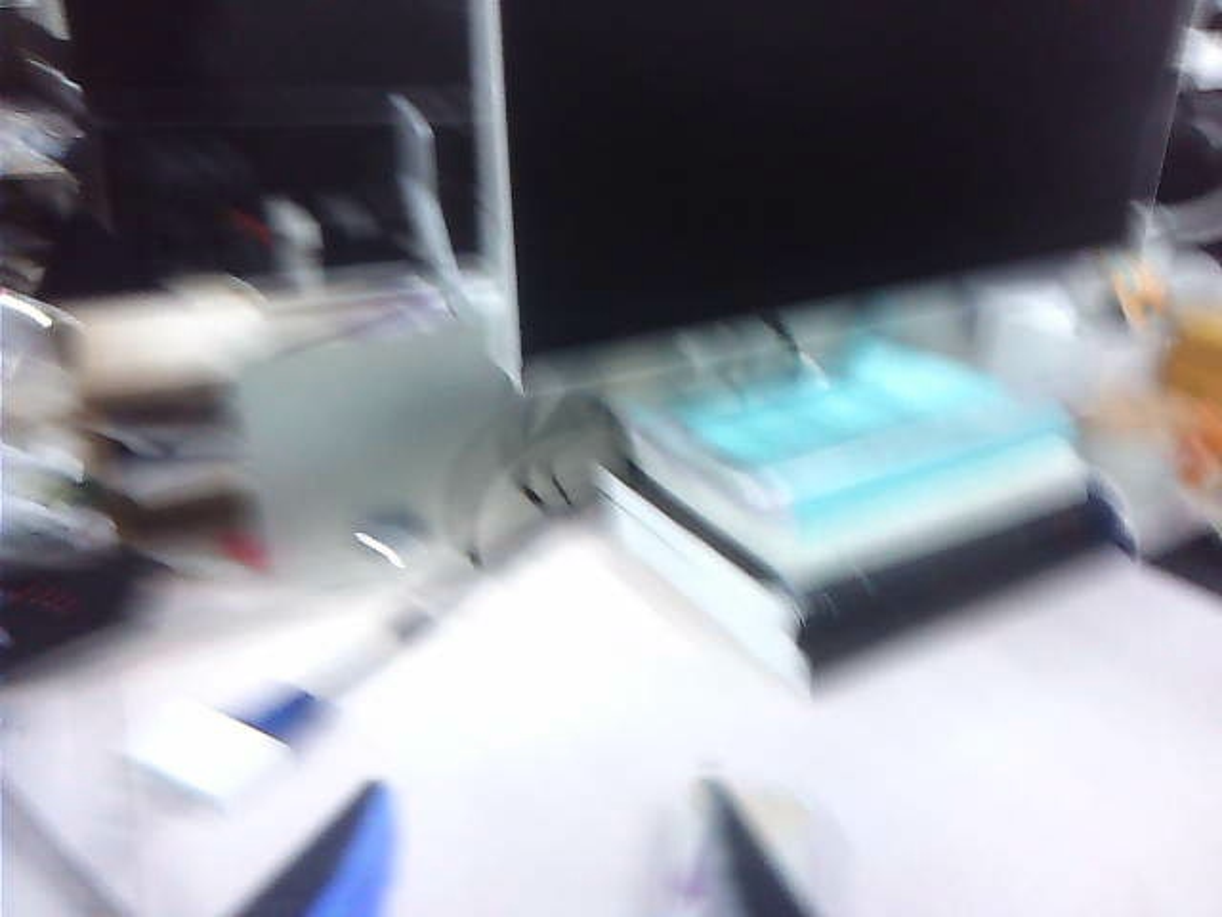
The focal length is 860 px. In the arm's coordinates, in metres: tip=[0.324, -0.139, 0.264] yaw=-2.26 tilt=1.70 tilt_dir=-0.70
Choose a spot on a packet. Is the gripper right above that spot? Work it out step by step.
Packet: pixel (804, 820)
Where the gripper would land: below the picture
Gap right in the picture ≈ 0.071 m
Gap up in the picture ≈ 0.225 m
Picture right, in the arm's axes = (cos(yaw), sin(yaw)) = (cos(-2.26), sin(-2.26)) = (-0.636, -0.772)
Picture up, in the arm's axes = (-sin(yaw), cos(yaw)) = (0.772, -0.636)
Move = gap right · picture right + gap up · picture up = 0.071 · (-0.636, -0.772) + 0.225 · (0.772, -0.636) = (0.129, -0.198) m
Goal = tip + move = (0.324, -0.139) + (0.129, -0.198) = (0.453, -0.337) m
Distance to move = √(0.129² + (-0.198)²) = 0.236 m
Lined up (within 0.02 m)? 0.236 ≥ 0.02, so no
